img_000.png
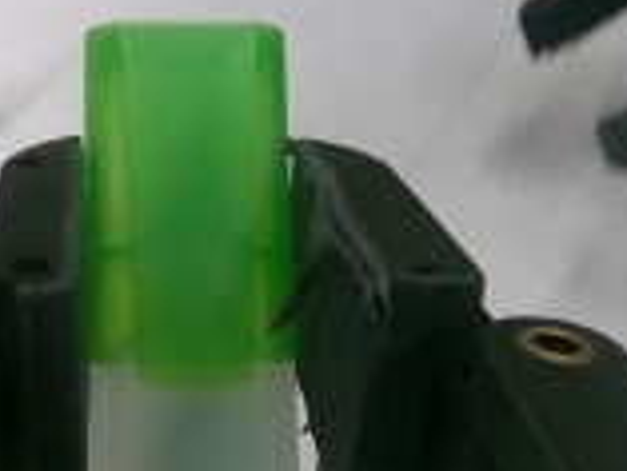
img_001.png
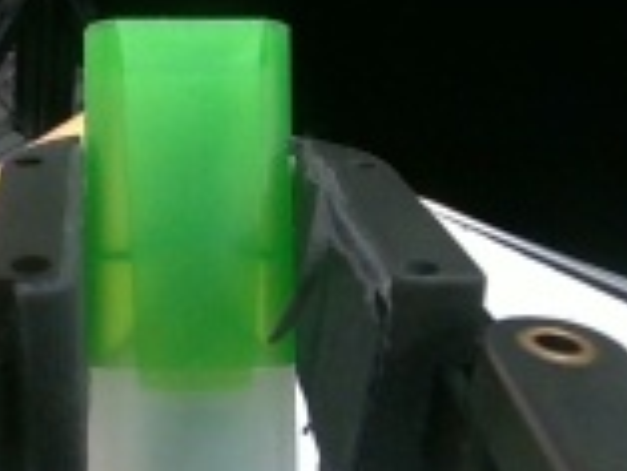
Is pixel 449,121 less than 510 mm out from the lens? No
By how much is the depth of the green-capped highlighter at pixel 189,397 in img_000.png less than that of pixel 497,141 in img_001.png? 992 mm
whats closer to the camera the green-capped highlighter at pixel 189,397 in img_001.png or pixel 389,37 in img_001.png The green-capped highlighter at pixel 189,397 in img_001.png
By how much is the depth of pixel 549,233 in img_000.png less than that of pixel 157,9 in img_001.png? 910 mm
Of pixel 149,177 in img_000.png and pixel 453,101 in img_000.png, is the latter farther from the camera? Yes
